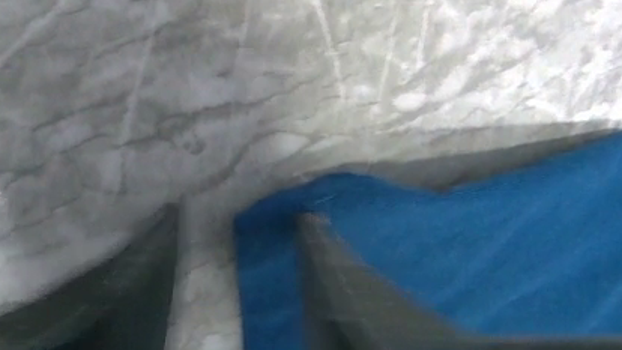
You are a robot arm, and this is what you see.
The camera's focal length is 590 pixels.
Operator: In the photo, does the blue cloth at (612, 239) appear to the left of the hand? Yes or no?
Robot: No
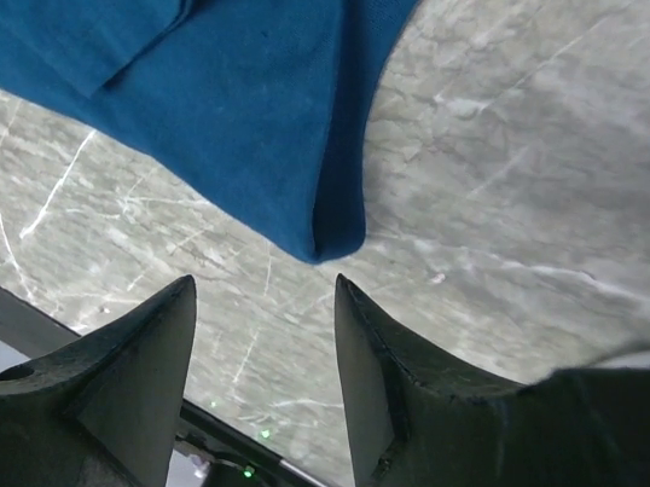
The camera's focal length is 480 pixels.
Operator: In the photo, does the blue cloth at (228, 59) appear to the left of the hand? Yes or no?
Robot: Yes
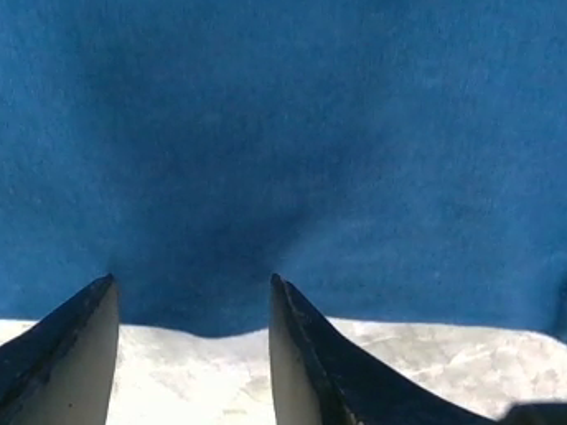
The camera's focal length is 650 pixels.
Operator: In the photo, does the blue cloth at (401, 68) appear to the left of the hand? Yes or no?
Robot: No
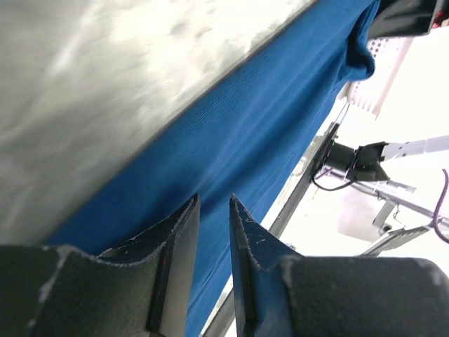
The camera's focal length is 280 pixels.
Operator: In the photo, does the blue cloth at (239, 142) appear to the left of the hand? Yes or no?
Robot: No
